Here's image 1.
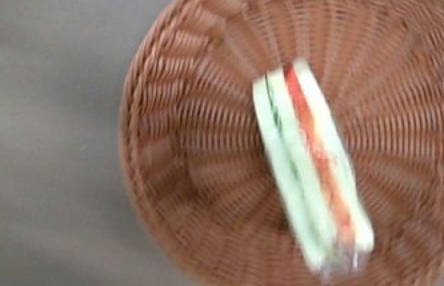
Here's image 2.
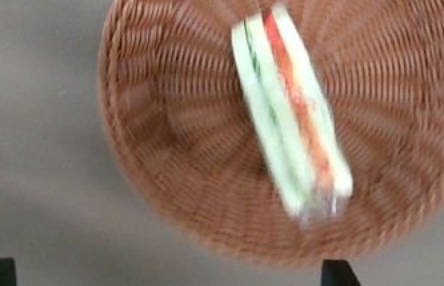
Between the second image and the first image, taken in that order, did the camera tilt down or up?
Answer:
up
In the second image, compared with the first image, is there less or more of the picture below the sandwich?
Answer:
more
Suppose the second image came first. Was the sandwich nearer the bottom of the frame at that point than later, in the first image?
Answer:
no
